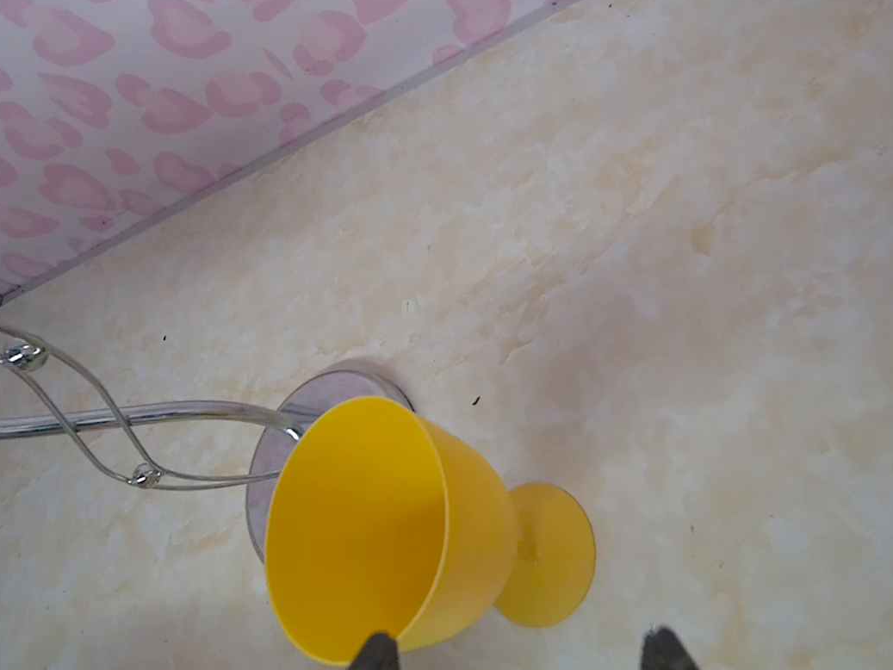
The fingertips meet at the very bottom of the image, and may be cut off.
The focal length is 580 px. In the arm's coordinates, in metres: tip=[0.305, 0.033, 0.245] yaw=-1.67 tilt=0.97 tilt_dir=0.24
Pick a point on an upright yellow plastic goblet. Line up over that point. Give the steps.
Upright yellow plastic goblet: pixel (370, 532)
Where the gripper would land: (717, 631)
Offset right in the image ≈ -0.124 m
Offset up in the image ≈ 0.039 m
Image right, in the arm's axes = (cos(yaw), sin(yaw)) = (cos(-1.67), sin(-1.67)) = (-0.099, -0.995)
Image up, in the arm's axes = (-sin(yaw), cos(yaw)) = (0.995, -0.099)
Move = offset right × image right + offset up × image up = -0.124 × (-0.099, -0.995) + 0.039 × (0.995, -0.099) = (0.051, 0.120) m
Target = tip + move = (0.305, 0.033) + (0.051, 0.120) = (0.356, 0.153) m
Length of the move = √(0.051² + 0.120²) = 0.130 m
Lined up to begin with (within 0.02 m)? 0.130 ≥ 0.02, so no
